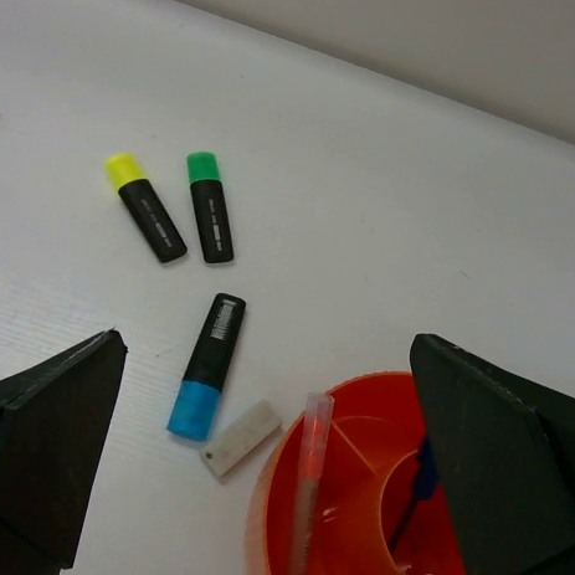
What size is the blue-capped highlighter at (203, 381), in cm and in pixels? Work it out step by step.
Actual size ≈ 10.3 cm
Edge pixels: (185, 437), (232, 296)
Size in the image = sqrt((232 - 185)^2 + (437 - 296)^2) = 149 px
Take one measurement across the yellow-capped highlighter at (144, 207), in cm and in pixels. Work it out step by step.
Actual size ≈ 2.5 cm
Edge pixels: (131, 215), (159, 199)
Size in the image = sqrt((159 - 131)^2 + (215 - 199)^2) = 32 px
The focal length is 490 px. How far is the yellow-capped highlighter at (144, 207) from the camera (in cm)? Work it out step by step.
Depth = focal length * actual size / size in the image = 490 * 2.5 / 32 = 38.3 cm
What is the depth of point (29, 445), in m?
0.09
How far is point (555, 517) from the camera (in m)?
0.07
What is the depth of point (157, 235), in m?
0.37
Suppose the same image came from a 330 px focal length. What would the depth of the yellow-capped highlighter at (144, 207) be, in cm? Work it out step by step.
Depth = focal length * actual size / size in the image = 330 * 2.5 / 32 = 25.8 cm
